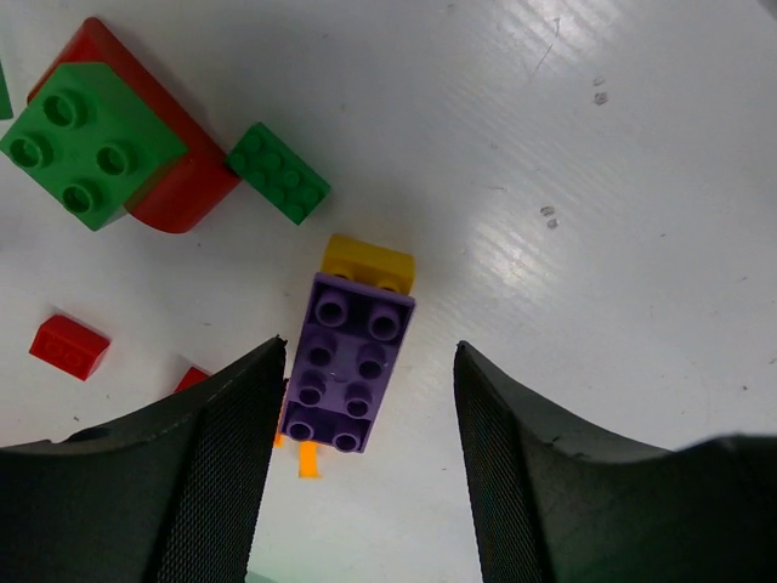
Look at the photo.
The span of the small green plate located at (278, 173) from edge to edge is 1.7cm.
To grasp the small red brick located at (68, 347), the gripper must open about 2.6cm.
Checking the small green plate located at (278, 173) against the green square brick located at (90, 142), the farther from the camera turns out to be the small green plate.
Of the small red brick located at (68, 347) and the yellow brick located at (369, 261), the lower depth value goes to the yellow brick.
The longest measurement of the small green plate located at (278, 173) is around 3.1cm.
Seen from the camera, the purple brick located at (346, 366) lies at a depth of 15.0cm.
